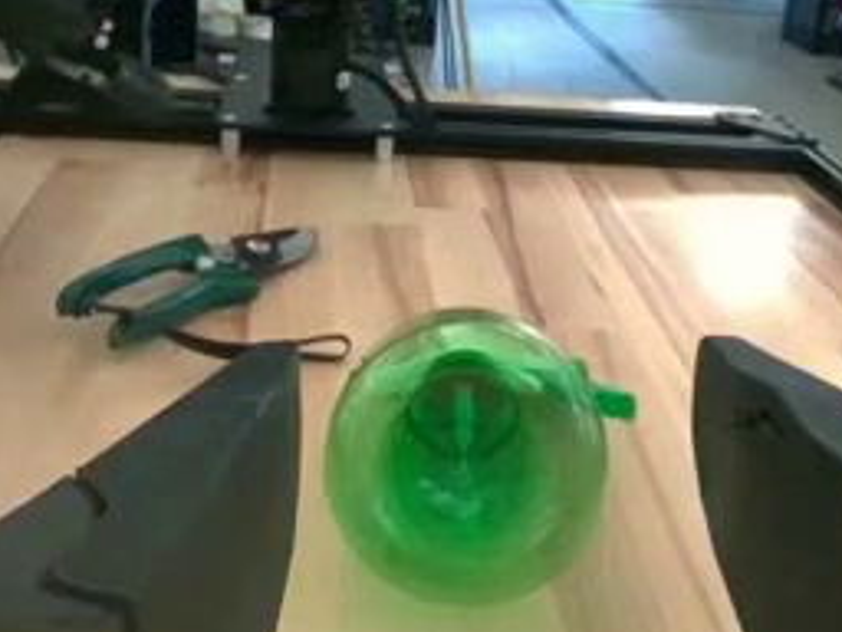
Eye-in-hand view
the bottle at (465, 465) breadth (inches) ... 3.4
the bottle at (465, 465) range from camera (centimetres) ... 35.3
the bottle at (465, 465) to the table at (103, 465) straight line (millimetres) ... 289
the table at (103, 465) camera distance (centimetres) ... 7.5
